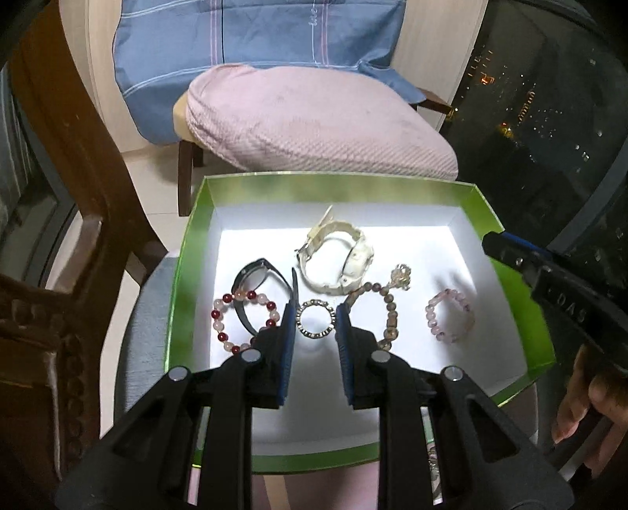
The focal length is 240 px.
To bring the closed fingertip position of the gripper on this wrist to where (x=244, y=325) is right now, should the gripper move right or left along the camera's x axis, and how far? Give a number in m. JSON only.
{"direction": "left", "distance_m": 0.054}

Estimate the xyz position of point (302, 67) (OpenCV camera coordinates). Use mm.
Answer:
(-25, -376, 395)

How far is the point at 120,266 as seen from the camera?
0.418ft

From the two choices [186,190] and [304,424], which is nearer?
[304,424]

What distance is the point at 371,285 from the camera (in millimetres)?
210

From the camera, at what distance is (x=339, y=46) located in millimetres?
570

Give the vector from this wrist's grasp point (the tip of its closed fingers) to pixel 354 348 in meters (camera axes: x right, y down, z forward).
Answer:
(0.014, 0.000, -0.051)

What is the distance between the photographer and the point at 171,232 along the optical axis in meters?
0.705

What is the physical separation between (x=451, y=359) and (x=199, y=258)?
0.759 feet

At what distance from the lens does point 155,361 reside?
0.431ft

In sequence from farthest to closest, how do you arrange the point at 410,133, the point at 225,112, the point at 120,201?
the point at 410,133
the point at 225,112
the point at 120,201

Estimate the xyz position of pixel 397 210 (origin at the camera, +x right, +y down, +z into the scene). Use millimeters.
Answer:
(86, -40, 236)

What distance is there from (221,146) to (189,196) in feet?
1.926

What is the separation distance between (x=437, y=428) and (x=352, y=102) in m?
0.353

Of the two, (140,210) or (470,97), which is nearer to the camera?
(140,210)

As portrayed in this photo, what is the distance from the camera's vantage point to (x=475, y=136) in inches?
29.36

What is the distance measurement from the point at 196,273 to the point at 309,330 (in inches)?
3.81

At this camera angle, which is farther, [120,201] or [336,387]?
[336,387]

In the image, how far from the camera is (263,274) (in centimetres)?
19.1

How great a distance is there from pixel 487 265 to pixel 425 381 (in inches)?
7.93

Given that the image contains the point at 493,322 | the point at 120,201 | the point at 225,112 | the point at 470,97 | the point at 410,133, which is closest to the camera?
the point at 120,201

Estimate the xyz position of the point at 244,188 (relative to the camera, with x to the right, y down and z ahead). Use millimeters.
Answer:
(-59, -52, 193)

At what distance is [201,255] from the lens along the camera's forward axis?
0.173 meters

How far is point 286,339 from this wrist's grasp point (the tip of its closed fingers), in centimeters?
4.7

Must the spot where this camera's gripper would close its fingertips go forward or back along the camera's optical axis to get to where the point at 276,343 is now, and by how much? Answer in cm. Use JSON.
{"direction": "back", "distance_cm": 4.9}

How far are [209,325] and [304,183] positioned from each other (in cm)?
14.1

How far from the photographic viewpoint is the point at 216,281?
0.201 meters
